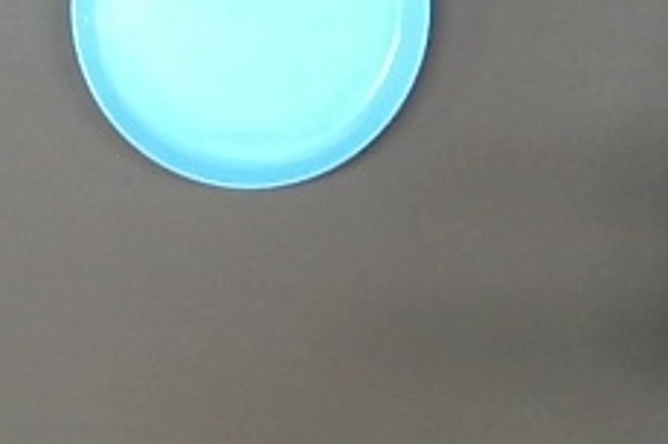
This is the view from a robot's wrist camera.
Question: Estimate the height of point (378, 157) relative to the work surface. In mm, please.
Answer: 0 mm

